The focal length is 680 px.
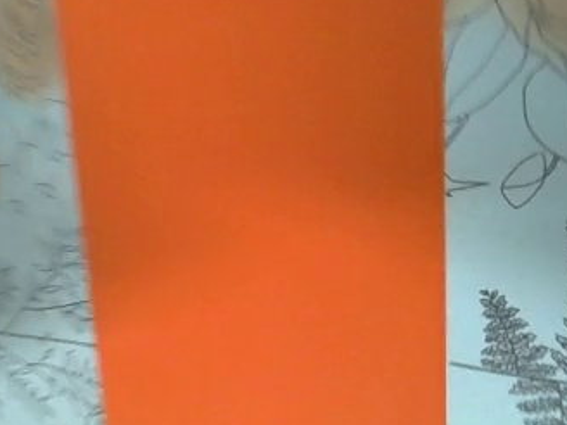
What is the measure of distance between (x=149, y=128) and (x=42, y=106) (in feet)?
0.14

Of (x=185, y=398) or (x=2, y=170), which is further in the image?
(x=2, y=170)

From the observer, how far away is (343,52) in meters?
0.14

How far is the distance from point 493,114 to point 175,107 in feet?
0.24

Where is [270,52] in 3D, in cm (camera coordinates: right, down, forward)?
(-0.3, -3.3, 14.5)

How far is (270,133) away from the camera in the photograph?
0.15 metres

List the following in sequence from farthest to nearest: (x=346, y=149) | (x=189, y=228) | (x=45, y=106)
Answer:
1. (x=45, y=106)
2. (x=189, y=228)
3. (x=346, y=149)

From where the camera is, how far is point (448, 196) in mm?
129

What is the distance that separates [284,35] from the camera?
143 mm

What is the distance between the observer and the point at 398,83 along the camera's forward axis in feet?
0.43

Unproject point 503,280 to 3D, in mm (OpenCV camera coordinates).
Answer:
(40, 12, 125)

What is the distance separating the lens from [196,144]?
0.523 ft

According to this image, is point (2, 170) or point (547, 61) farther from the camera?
point (2, 170)

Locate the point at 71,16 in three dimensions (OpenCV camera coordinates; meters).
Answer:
(-0.055, -0.051, 0.176)

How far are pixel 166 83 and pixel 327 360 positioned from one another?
74 mm

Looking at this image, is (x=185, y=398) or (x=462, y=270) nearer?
(x=462, y=270)

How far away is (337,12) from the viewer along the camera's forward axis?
13.6 centimetres

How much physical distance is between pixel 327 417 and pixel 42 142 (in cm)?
10.9

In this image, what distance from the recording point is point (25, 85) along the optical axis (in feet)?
0.62

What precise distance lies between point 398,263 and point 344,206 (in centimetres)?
1.6

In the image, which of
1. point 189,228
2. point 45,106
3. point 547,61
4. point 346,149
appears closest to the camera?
point 547,61

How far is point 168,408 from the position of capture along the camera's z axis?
17.7 cm

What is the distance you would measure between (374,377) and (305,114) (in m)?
0.06
